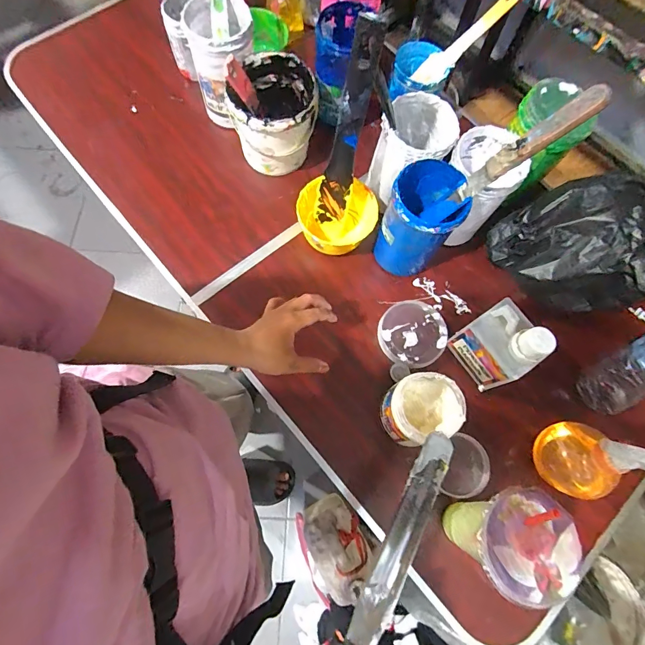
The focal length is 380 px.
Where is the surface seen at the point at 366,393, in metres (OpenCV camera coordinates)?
(0.062, 0.099, 0.536)

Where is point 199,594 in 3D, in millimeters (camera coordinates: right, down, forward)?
(-89, 196, 278)

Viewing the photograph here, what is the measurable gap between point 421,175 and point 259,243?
0.824 feet

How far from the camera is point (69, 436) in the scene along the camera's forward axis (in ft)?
0.710

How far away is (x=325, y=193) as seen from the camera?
1.774ft

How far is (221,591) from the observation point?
0.310m

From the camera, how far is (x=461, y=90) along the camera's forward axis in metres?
1.410

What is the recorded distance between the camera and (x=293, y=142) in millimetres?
571

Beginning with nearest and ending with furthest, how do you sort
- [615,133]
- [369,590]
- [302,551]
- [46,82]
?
[369,590] < [46,82] < [302,551] < [615,133]

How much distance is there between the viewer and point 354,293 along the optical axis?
58.6 centimetres

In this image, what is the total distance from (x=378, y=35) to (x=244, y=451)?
3.460 ft

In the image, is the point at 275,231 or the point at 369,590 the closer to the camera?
the point at 369,590

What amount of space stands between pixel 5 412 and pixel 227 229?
445 millimetres

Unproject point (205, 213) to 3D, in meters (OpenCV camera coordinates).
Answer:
(-0.183, -0.171, 0.603)

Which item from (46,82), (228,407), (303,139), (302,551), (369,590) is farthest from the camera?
(302,551)

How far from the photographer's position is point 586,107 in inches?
13.99

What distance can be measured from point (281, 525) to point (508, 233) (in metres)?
0.976

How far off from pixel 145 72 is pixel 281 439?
947 millimetres

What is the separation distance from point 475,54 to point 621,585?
1.648 m

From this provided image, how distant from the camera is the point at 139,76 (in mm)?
694

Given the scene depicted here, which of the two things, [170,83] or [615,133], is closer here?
[170,83]

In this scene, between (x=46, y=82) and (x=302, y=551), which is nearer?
(x=46, y=82)

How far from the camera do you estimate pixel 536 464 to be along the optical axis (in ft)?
1.619
